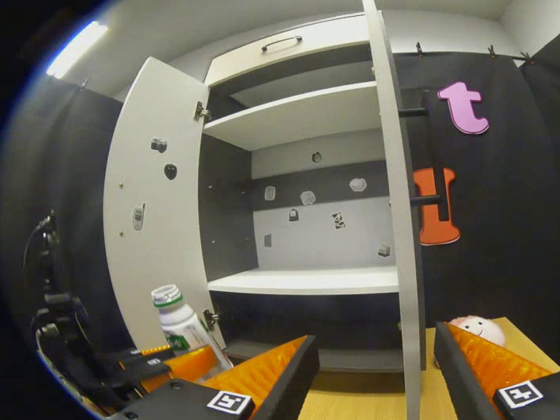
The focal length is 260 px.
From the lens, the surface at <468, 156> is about 71.8 cm away.
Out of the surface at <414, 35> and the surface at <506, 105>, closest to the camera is the surface at <506, 105>.
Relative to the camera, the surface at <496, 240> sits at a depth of 64.3 cm.
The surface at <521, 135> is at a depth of 61.3 cm.
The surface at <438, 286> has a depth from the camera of 72.8 cm.
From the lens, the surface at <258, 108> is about 57.8 cm away.
